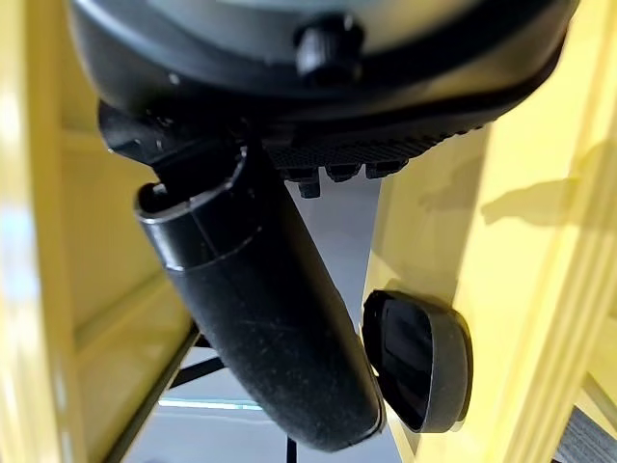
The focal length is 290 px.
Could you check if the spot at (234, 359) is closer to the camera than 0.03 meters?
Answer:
No.
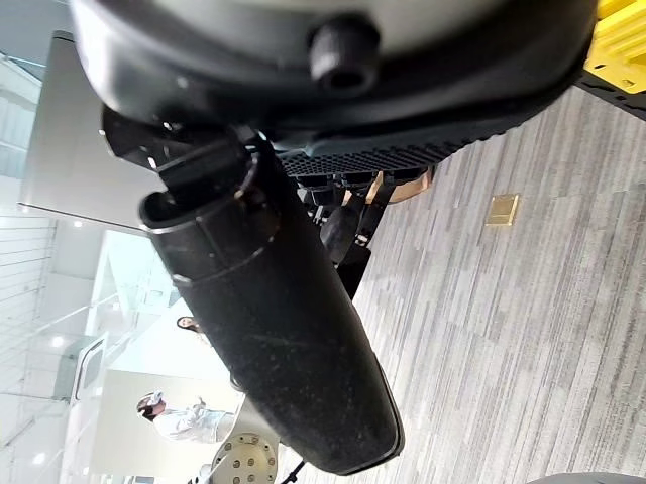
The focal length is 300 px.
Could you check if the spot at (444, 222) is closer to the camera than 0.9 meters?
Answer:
No.
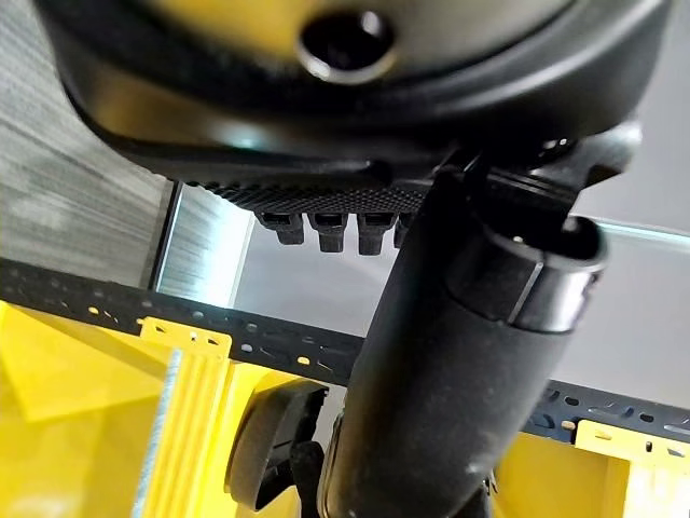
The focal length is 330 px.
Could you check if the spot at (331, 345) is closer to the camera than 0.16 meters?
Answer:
No.
